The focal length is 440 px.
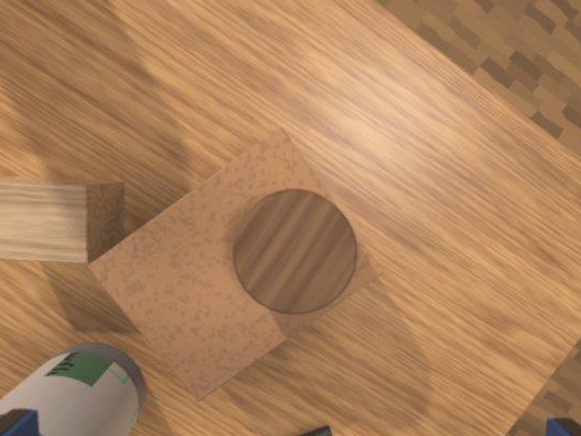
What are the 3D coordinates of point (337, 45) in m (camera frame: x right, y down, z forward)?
(0.027, -0.097, 0.251)

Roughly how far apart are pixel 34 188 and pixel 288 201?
4.91 inches

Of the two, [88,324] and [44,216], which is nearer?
[44,216]

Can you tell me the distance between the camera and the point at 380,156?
0.258 m

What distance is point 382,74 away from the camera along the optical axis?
0.830ft

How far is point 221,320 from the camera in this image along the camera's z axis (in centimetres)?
19.8

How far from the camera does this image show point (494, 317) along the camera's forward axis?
271 mm

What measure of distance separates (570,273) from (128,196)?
0.273m

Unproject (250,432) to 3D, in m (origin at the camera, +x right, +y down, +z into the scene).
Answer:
(-0.025, 0.136, 0.278)

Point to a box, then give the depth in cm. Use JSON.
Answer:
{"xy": [199, 277], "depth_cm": 19.6}

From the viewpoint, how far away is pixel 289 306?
17.4cm

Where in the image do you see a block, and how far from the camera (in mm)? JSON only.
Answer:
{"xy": [43, 218], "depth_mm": 211}

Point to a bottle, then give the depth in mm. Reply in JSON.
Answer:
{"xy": [77, 412], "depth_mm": 207}

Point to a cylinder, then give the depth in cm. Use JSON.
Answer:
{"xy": [294, 252], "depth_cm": 17.1}

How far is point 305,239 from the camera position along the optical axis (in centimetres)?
17.1

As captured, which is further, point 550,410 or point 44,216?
point 550,410

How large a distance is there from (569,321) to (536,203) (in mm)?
80

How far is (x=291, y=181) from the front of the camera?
0.627ft

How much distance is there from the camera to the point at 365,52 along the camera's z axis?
0.825 feet

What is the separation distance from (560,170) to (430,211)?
0.272 feet
